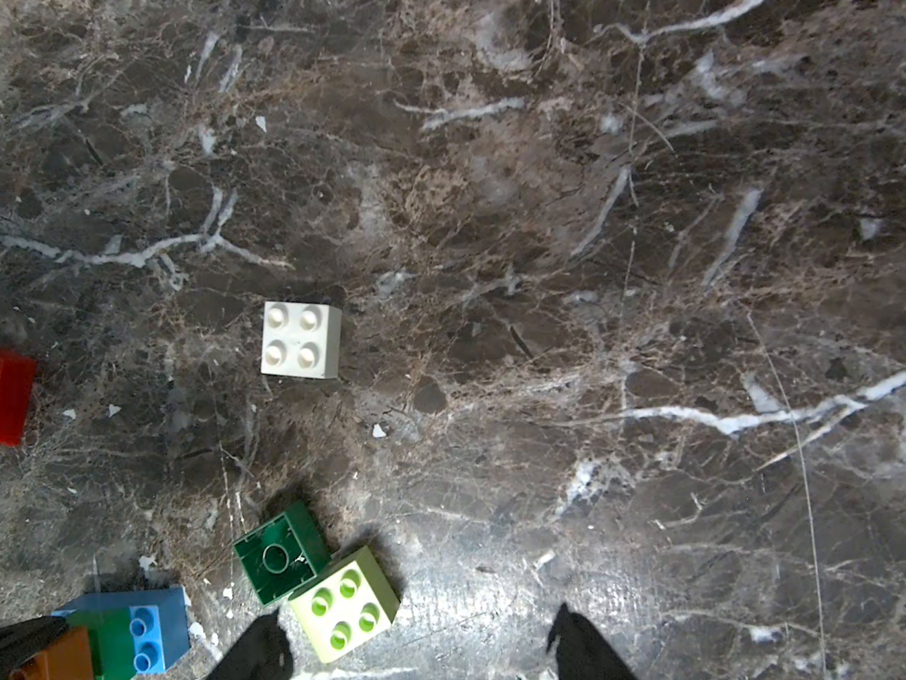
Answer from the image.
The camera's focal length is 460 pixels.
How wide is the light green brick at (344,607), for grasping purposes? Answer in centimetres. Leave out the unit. 4.4
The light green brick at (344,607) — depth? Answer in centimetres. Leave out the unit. 21.2
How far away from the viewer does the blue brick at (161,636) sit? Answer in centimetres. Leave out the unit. 23.1
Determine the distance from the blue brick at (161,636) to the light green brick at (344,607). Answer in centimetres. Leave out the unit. 9.9
